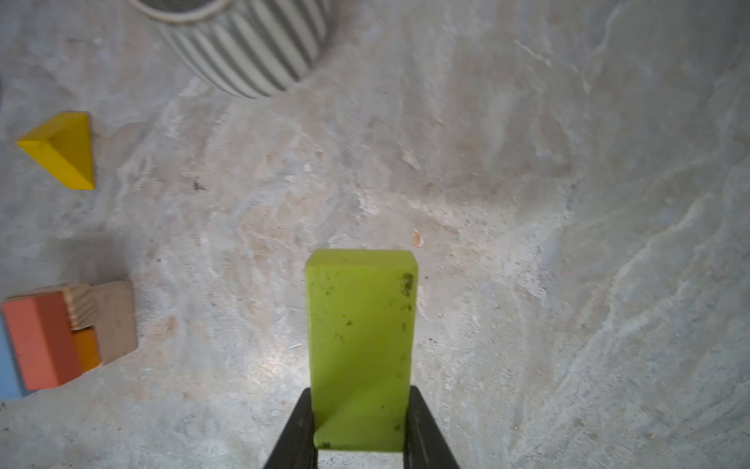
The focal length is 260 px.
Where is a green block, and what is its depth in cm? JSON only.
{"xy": [360, 284], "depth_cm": 6.8}
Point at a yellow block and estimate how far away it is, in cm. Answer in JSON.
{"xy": [58, 144], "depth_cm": 20.0}
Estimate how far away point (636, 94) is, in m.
0.157
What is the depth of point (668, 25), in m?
0.151
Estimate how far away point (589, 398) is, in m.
0.183
